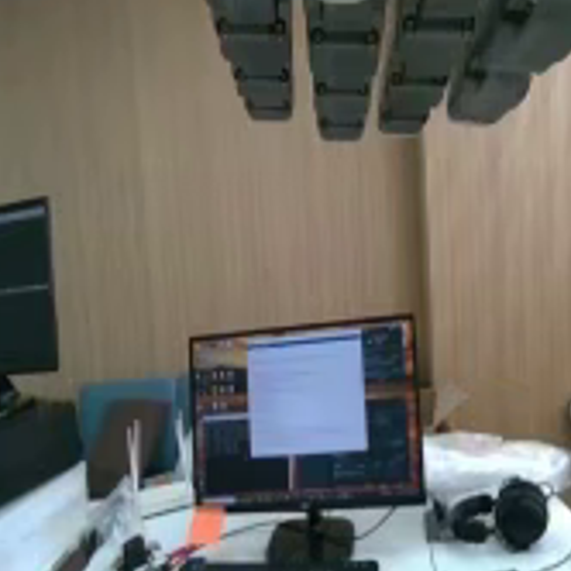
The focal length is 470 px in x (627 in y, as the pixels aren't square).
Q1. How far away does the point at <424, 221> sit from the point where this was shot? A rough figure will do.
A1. 2.5 m, roughly.

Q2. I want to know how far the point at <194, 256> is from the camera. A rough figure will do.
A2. 2.8 m or so.

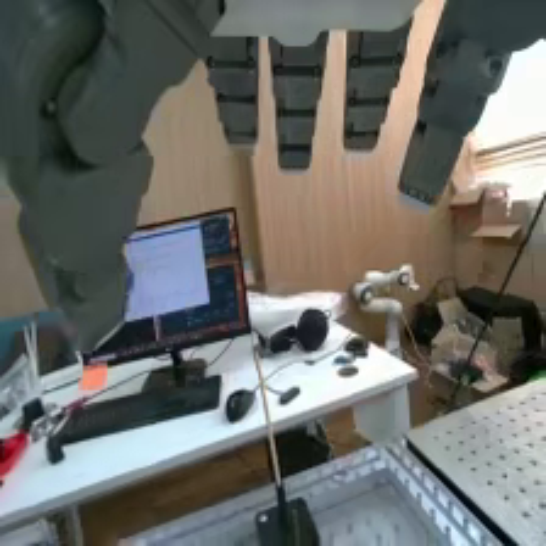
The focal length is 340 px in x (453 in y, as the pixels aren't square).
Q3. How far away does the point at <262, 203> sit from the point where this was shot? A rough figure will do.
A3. 2.6 m, roughly.

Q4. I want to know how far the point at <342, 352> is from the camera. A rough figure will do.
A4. 1.1 m or so.

